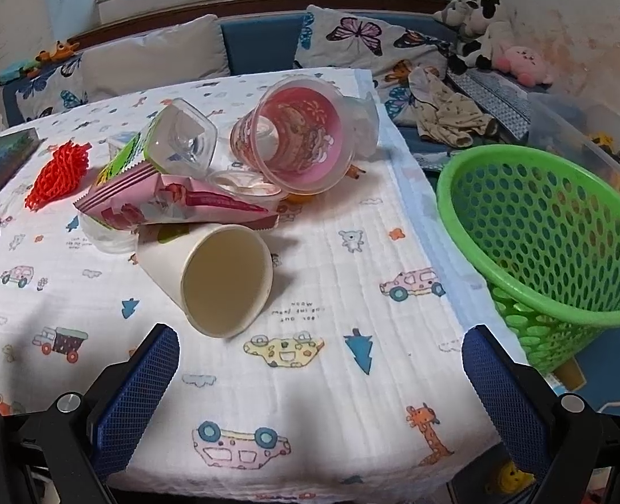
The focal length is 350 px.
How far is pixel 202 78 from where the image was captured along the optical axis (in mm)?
1145

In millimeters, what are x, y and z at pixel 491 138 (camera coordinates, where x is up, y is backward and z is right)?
(376, -1037, 613)

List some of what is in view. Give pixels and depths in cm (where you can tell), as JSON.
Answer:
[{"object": "green mesh basket", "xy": [558, 243]}, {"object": "pink-rimmed clear cup", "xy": [301, 140]}, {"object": "pink wrapper", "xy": [181, 203], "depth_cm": 17.9}, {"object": "tipped white paper cup", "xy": [221, 277], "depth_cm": 20.2}]

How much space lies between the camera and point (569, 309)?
205 millimetres

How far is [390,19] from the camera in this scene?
3.874ft

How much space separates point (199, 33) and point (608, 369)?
1.51 metres

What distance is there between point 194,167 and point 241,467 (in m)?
0.18

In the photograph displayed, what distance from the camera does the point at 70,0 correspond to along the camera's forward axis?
117.0 centimetres

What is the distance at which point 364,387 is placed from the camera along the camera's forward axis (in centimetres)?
19.4

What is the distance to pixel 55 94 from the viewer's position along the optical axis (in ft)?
3.58

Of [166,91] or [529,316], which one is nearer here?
[529,316]

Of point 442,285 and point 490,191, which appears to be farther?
point 490,191

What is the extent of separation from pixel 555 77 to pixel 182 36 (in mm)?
1360

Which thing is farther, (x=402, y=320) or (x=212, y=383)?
(x=402, y=320)

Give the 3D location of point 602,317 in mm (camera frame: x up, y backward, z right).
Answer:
(-54, -196, 220)

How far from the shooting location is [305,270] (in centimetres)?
26.2

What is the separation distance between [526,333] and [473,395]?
0.374ft

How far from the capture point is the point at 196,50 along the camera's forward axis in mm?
1095
